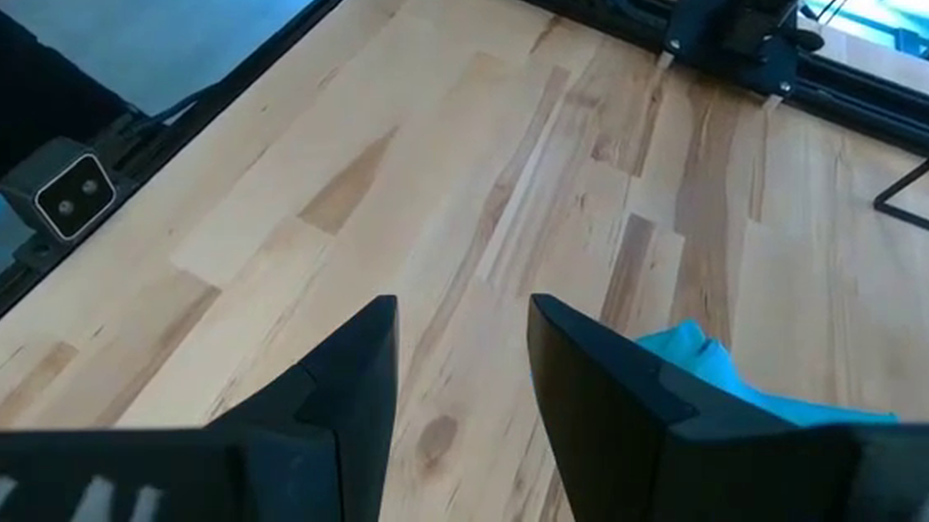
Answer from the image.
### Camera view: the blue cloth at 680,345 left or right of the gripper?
right

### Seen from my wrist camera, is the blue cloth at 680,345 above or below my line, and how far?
12.9 cm down

